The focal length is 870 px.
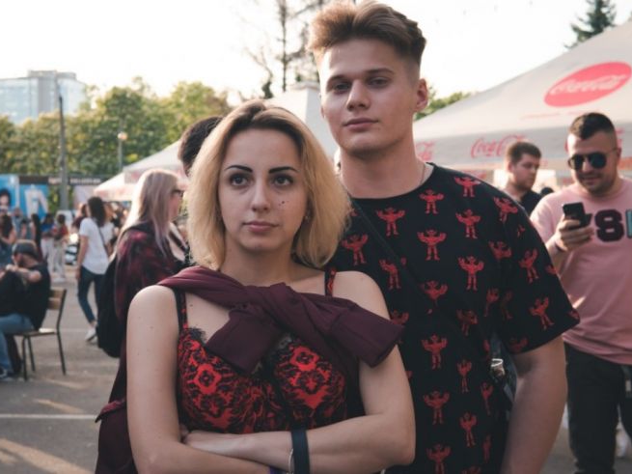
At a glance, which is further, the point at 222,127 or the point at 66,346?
the point at 66,346

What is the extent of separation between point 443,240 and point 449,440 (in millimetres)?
513

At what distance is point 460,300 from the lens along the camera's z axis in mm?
2245

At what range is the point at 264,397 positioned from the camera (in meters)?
1.91

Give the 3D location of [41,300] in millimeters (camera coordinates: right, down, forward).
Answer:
(-3120, 722, 9876)

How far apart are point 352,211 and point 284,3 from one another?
27914mm

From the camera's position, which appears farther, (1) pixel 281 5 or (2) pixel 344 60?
(1) pixel 281 5

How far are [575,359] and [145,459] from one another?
299 cm

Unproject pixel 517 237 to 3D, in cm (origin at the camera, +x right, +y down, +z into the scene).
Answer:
(54, 0, 234)

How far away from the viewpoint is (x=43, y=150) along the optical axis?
7246cm

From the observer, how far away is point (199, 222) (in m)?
2.09

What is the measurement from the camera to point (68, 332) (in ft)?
43.4

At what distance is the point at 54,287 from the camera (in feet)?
72.0

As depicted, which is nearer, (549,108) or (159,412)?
(159,412)

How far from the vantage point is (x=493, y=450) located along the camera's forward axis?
2377 millimetres

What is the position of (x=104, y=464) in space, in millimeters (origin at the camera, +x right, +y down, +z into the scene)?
(-489, 527, 2014)

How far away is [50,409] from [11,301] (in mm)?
2075

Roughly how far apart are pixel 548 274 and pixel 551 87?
613 cm

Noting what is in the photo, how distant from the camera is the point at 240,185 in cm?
201

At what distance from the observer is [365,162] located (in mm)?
2327

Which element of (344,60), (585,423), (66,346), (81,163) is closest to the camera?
(344,60)

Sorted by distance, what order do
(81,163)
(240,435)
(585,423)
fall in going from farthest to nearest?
(81,163) → (585,423) → (240,435)

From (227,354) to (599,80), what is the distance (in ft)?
22.4
